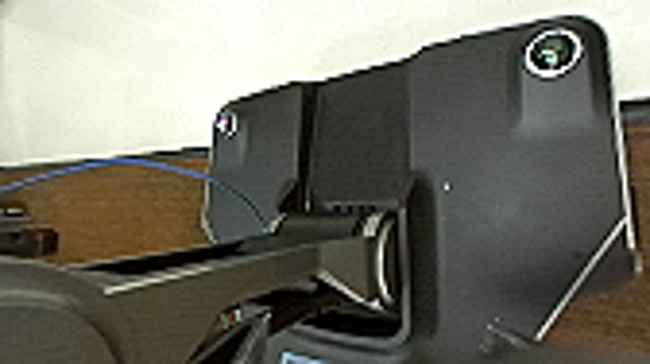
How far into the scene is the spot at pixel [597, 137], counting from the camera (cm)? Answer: It's about 37.9 cm away.
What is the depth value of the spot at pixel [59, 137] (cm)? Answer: Maybe 162.1 cm.
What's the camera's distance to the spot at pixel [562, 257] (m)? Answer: The depth is 0.380 m.
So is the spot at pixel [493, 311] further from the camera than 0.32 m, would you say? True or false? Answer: true
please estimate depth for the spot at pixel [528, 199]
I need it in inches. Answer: The spot at pixel [528, 199] sits about 16.0 in away.
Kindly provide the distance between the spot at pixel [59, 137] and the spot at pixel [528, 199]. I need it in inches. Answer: About 75.4 in.
